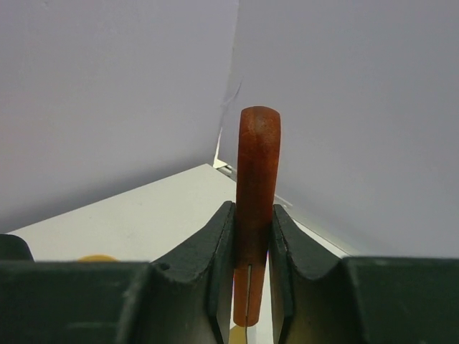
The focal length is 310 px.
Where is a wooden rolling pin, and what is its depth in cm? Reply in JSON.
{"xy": [261, 123], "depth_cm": 10.2}
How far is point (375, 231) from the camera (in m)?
0.526
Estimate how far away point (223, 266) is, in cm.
8.0
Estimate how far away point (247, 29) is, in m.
0.568
